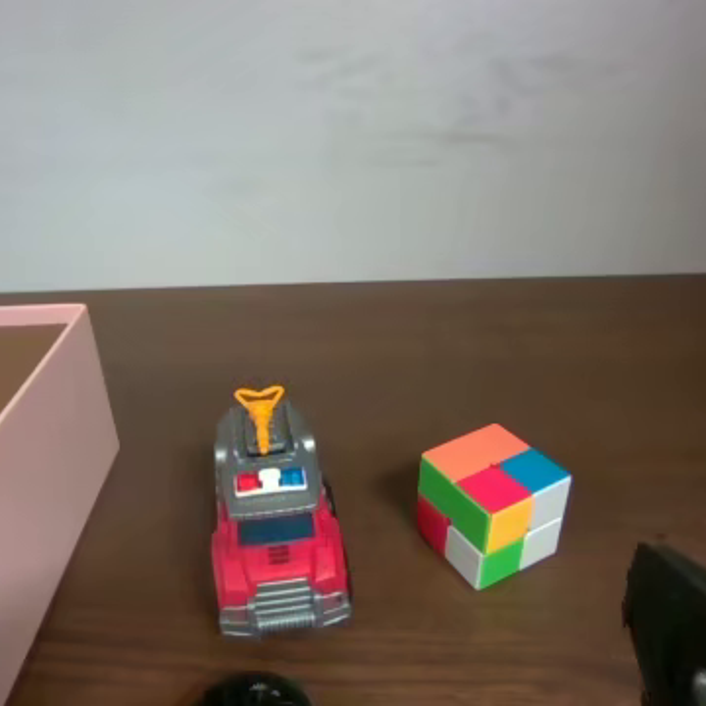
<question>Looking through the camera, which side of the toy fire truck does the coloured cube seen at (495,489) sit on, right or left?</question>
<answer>Right.</answer>
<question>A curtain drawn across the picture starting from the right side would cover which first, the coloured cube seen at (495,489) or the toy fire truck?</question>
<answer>The coloured cube.</answer>
